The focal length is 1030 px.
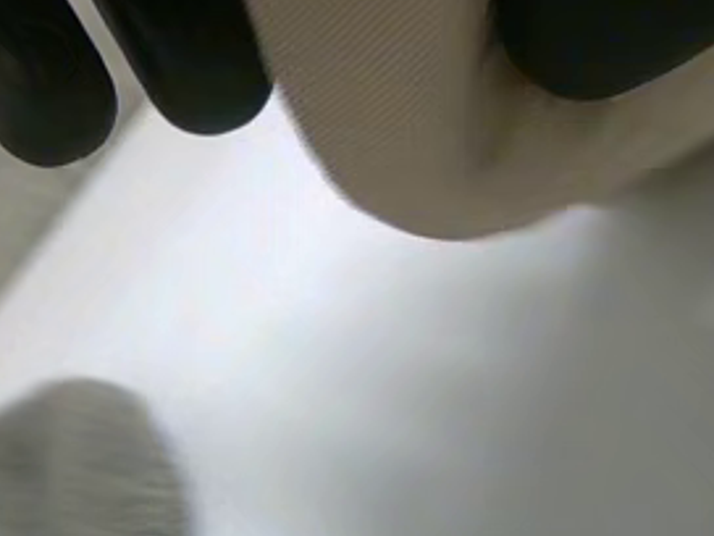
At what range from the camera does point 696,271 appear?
0.173 metres

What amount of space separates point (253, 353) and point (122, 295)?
12.4 cm

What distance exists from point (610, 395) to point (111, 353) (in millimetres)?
211

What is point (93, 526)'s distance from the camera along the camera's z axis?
21.5cm

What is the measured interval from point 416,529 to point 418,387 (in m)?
0.032

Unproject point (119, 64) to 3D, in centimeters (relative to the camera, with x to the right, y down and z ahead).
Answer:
(-13.1, -11.2, 55.7)

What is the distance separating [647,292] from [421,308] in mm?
57

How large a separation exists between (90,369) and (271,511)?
0.493 feet

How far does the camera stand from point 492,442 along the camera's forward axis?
0.601 ft

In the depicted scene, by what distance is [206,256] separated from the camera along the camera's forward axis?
1.103 feet

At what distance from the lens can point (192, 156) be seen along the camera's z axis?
1.390ft

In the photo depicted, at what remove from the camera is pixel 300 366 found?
9.65 inches

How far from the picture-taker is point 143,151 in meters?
0.497

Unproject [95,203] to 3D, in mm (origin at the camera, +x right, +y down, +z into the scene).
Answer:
(-129, -32, 506)

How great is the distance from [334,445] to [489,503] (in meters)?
0.048

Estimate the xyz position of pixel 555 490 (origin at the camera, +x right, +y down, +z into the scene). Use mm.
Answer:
(31, 34, 167)

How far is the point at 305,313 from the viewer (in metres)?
0.260

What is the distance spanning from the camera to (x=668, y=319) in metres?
0.171
